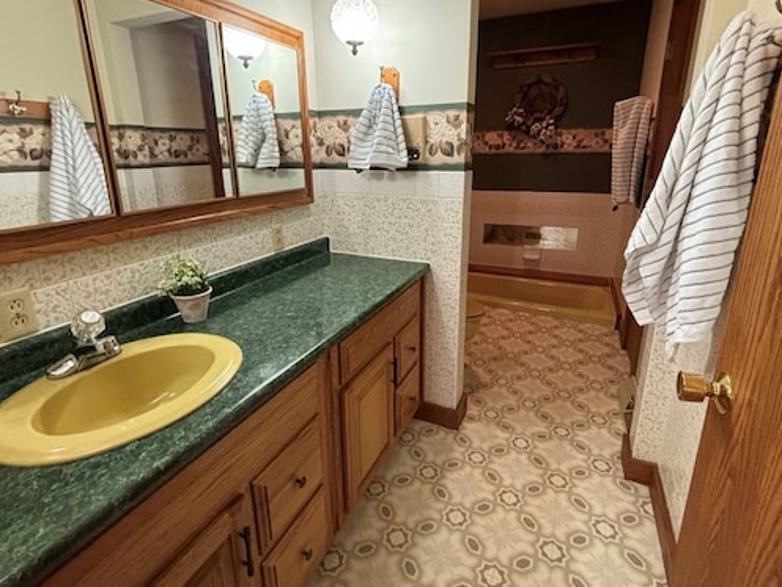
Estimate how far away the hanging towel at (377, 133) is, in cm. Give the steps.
Edge pixels: (379, 83), (378, 169)
Physical size ≈ 34.1 cm
Size in pixels = sqrt((379 - 378)^2 + (169 - 83)^2) = 86 px
Focal length ≈ 420 px
Depth = focal length * physical size / size in pixels = 420 * 34.1 / 86 = 166.5 cm
